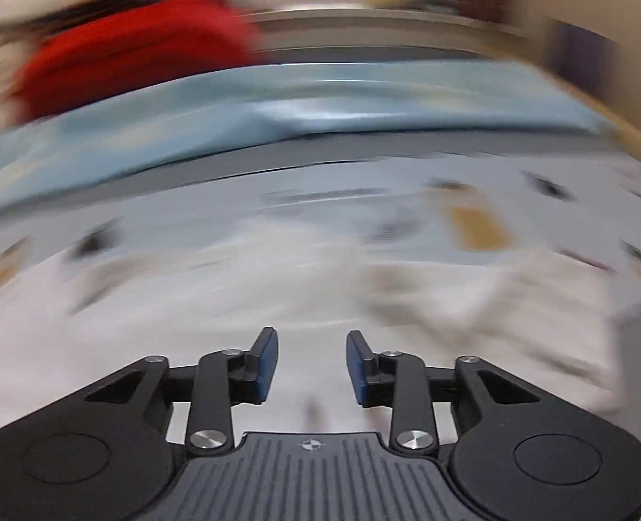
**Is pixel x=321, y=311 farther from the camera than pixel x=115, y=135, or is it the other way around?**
The more distant is pixel x=115, y=135.

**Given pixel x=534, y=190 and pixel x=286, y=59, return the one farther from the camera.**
That's pixel x=286, y=59.

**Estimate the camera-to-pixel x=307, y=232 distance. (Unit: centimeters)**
The camera is 35.8 cm from pixel x=307, y=232.

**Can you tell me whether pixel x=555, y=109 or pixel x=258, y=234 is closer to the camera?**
Pixel x=258, y=234 is closer to the camera.

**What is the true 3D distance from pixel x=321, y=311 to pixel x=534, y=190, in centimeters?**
It's about 33.9 cm.

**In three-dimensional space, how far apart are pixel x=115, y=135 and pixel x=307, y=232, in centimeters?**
43.9 cm or so.

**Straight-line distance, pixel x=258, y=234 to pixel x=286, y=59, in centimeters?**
78.8 cm

